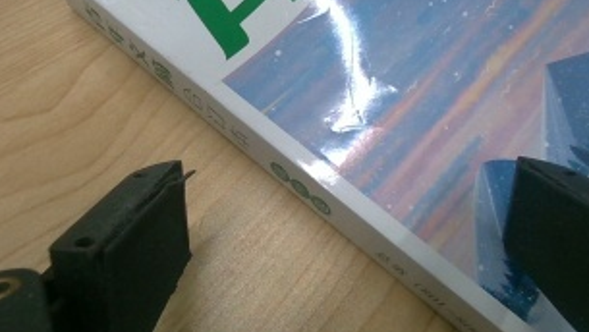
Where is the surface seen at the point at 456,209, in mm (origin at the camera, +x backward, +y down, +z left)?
(-105, 11, -41)

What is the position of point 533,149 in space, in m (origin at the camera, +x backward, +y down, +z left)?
(-0.108, -0.004, -0.063)

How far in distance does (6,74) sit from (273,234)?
100 millimetres

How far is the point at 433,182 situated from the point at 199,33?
0.080 m

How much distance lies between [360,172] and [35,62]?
0.365 ft

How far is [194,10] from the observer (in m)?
0.129

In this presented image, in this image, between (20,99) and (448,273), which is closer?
(448,273)

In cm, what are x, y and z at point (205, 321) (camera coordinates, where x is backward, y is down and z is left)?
(-10.3, 3.8, 2.2)

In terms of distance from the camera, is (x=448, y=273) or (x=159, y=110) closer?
(x=448, y=273)

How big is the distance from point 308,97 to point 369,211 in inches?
1.44

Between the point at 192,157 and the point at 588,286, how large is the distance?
10.0cm

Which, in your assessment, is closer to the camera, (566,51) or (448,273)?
(448,273)

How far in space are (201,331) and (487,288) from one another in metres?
0.069

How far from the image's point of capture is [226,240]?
113 millimetres

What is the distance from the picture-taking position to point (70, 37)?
143 millimetres

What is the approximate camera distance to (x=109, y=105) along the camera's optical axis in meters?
0.131

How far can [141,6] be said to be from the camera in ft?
0.422

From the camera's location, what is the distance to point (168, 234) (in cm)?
8.0

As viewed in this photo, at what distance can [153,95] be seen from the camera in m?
0.135

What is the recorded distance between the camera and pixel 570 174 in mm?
80

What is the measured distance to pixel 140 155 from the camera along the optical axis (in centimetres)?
12.4
